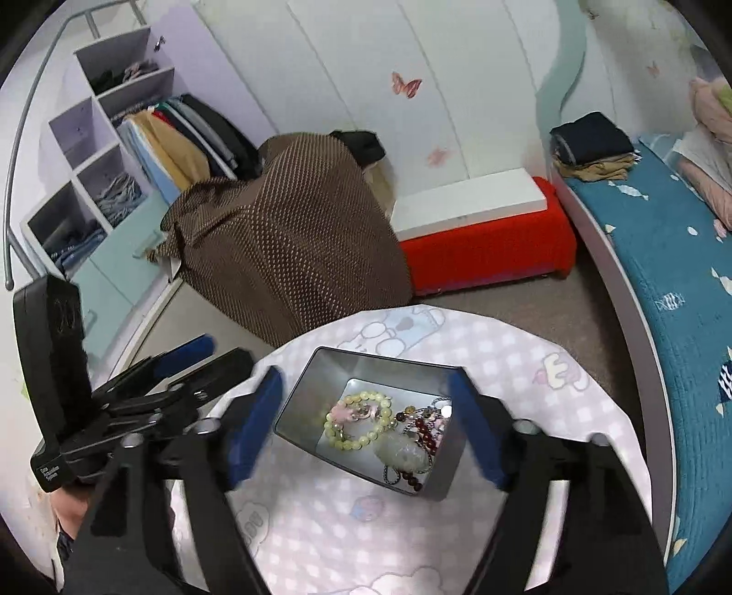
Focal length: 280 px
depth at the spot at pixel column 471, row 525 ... 0.151m.
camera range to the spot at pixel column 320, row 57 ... 0.836m.
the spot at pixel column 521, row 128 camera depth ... 0.889m.
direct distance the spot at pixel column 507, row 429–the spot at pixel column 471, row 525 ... 0.160m.
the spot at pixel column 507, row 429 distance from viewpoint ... 0.071m.
